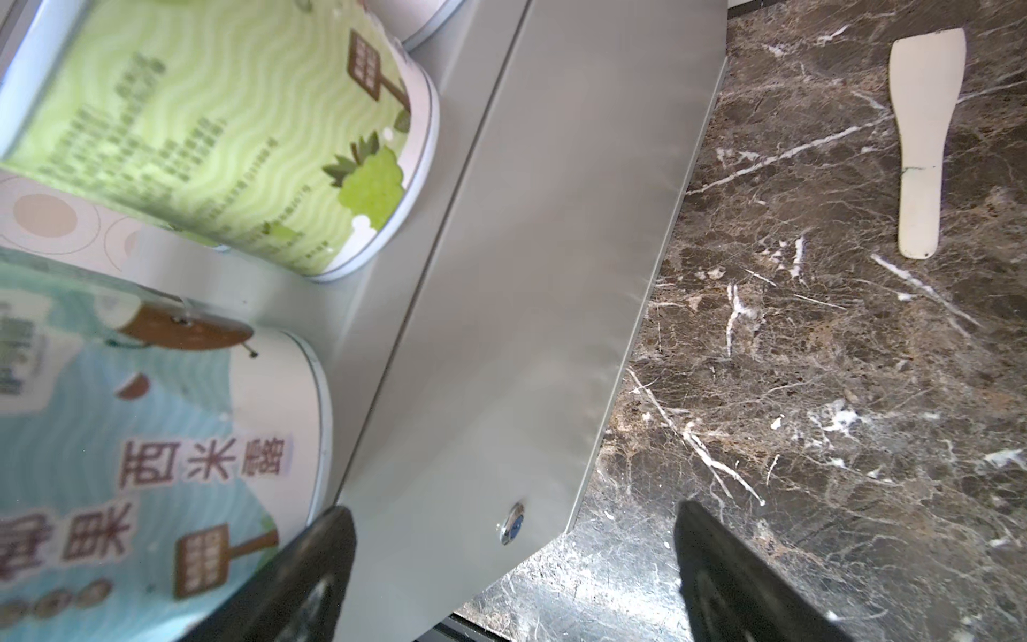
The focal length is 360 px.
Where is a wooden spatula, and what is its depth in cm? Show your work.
Location: (928, 59)
Edge pixels: (915, 258), (929, 33)
Apparent span = √((929 − 915)² + (258 − 33)²) = 225 px
Actual span ≈ 21.4 cm
Distance = focal length × actual span ÷ apparent span = 360 × 21.4 ÷ 225 = 34.2 cm
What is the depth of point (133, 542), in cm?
6.3
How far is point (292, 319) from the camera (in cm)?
11.6
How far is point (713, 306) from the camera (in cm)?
37.9
